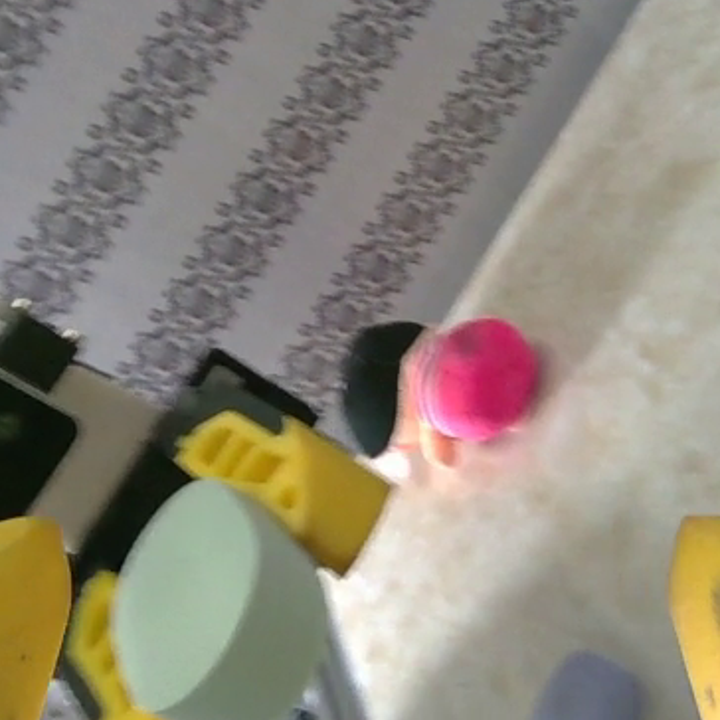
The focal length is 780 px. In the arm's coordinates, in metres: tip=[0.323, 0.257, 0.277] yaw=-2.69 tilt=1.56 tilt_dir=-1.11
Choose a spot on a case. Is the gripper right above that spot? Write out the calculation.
Case: at (216, 606)
Where the gripper would land: right of the image
Offset right in the image ≈ -0.057 m
Offset up in the image ≈ 0.034 m
Image right, in the arm's axes = (cos(yaw), sin(yaw)) = (cos(-2.69), sin(-2.69)) = (-0.900, -0.436)
Image up, in the arm's axes = (-sin(yaw), cos(yaw)) = (0.436, -0.900)
Move = offset right × image right + offset up × image up = -0.057 × (-0.900, -0.436) + 0.034 × (0.436, -0.900) = (0.066, -0.006) m
Target = tip + move = (0.323, 0.257) + (0.066, -0.006) = (0.389, 0.251) m
Distance to move = √(0.066² + (-0.006)²) = 0.066 m
Lined up (within 0.02 m)? 0.066 ≥ 0.02, so no
